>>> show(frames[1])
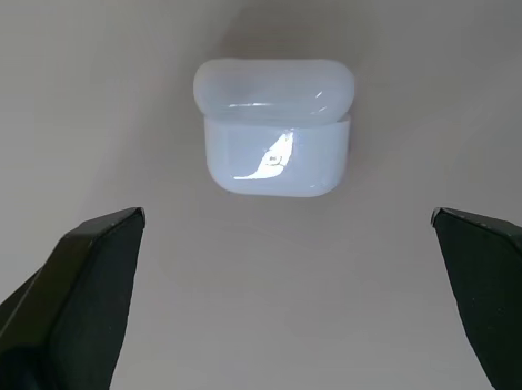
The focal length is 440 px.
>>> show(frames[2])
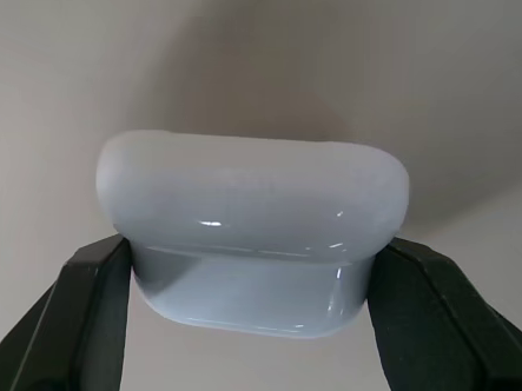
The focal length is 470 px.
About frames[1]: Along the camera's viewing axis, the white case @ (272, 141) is 13 cm out.
